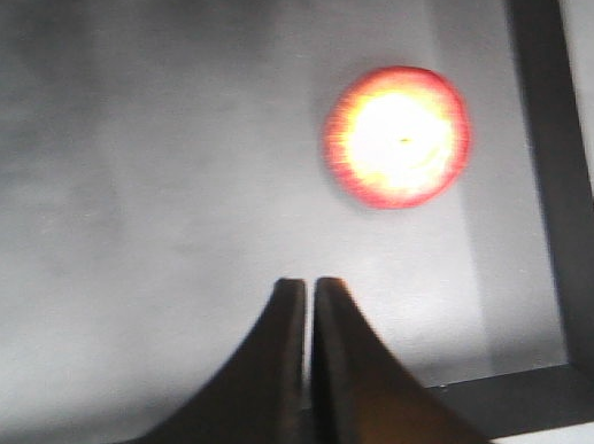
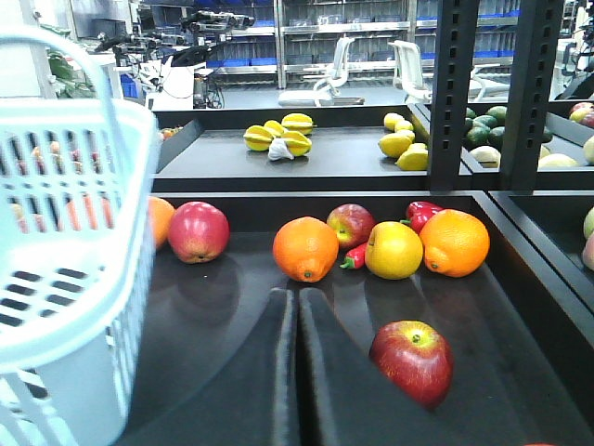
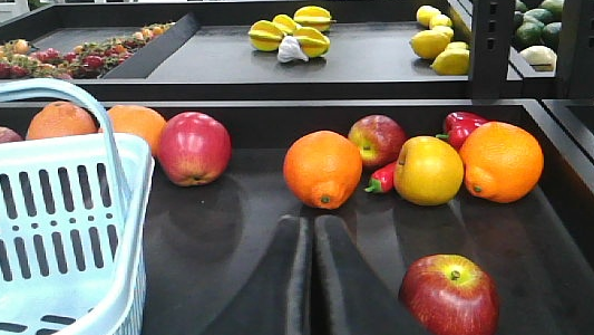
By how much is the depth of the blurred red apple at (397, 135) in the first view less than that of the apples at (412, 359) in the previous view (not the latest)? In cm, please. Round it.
12

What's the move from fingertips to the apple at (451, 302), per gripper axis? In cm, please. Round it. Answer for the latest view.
right 10, down 20, forward 23

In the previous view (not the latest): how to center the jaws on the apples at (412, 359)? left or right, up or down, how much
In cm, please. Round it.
right 10, down 20

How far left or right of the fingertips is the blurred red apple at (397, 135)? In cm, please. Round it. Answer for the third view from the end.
right 4

